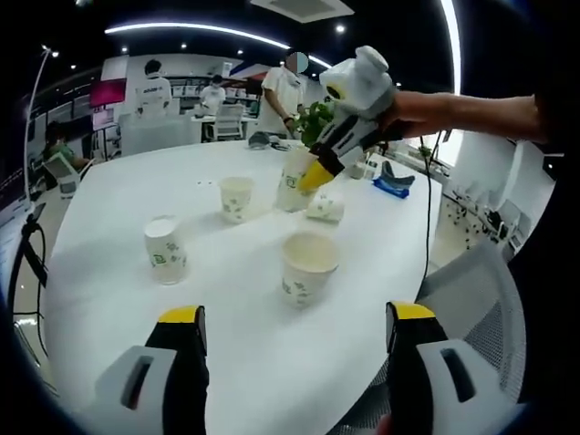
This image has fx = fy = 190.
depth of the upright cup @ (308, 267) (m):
0.210
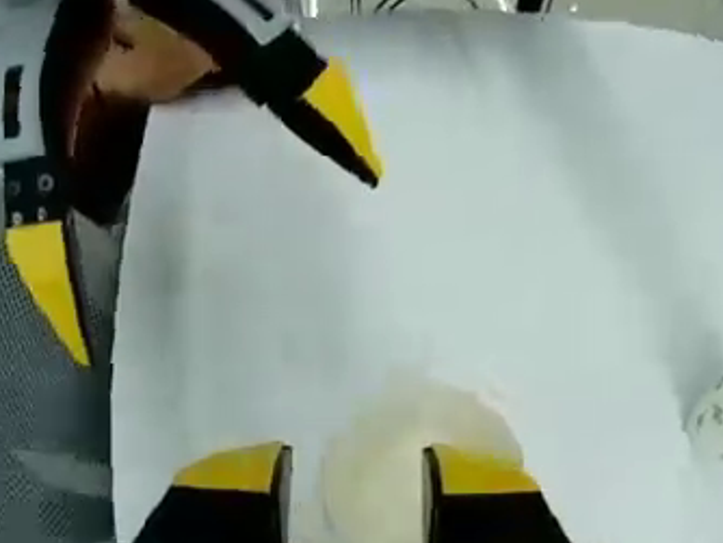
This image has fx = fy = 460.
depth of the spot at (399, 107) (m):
0.377
